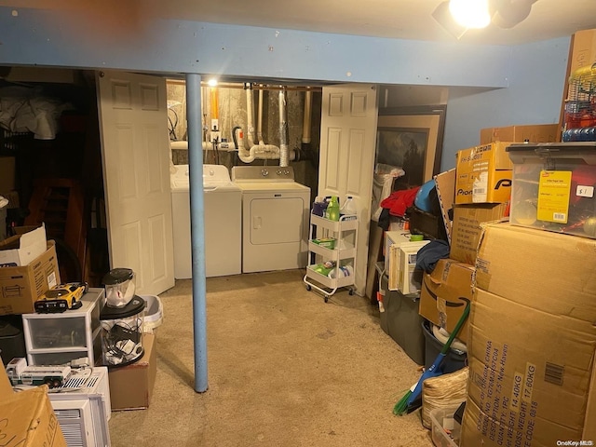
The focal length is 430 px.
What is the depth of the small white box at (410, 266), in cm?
265.4
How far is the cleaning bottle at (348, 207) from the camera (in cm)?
364.6
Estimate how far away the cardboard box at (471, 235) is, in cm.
218.9
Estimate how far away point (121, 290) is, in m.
2.219
